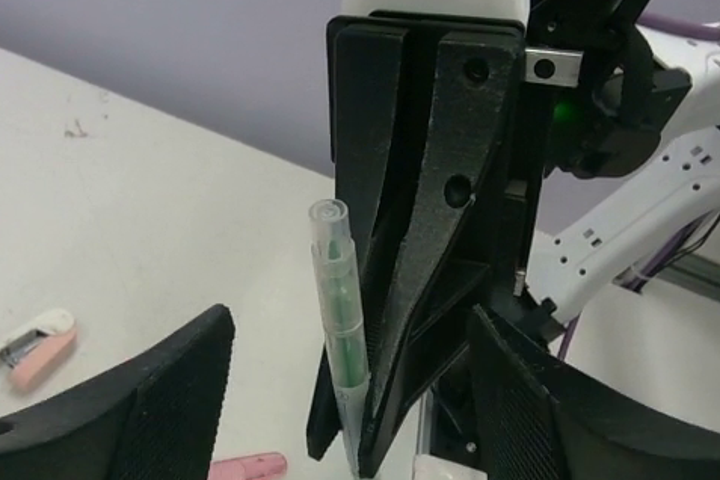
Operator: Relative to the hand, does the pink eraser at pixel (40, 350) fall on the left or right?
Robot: left
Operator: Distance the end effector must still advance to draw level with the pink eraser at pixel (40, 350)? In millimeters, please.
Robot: ~163 millimeters
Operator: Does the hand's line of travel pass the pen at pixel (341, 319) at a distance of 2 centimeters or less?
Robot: yes
